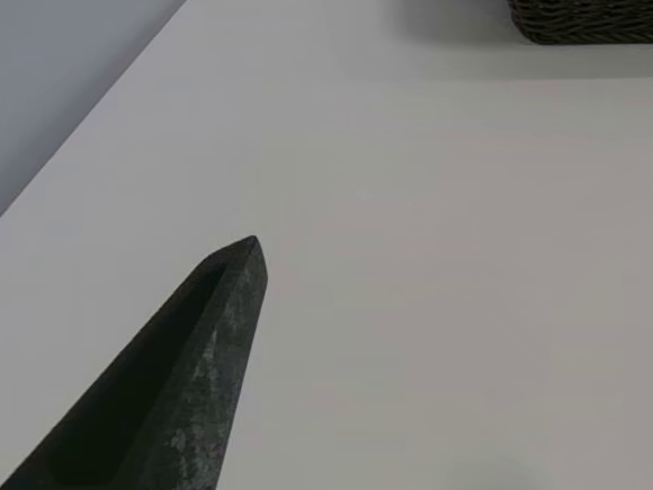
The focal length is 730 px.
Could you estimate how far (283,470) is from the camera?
22.8cm

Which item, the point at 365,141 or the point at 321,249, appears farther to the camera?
the point at 365,141

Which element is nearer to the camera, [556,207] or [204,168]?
[556,207]

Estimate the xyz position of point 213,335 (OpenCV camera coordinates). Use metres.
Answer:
(-0.014, 0.012, 0.101)

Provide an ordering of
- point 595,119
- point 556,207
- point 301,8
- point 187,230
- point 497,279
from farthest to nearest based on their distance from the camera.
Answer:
point 301,8
point 595,119
point 187,230
point 556,207
point 497,279

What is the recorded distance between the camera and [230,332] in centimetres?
10.8

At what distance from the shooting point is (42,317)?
309 millimetres

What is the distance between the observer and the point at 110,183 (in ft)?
1.267

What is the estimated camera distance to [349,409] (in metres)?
0.243

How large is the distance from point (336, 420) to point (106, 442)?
162 mm

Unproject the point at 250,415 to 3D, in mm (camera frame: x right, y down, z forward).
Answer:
(-24, 57, 249)

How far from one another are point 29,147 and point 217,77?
11.4cm

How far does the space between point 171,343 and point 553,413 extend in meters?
0.161

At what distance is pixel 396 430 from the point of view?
0.762ft

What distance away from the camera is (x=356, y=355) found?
0.263 metres

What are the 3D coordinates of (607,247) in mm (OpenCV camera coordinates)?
(116, 1, 286)

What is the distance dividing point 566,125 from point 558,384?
181mm

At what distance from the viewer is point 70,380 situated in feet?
0.913

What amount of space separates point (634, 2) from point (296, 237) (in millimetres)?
258

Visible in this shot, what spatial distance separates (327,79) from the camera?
452 mm

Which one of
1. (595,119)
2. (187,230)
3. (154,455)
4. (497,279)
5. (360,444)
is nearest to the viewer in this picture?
(154,455)

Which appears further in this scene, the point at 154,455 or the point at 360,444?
the point at 360,444
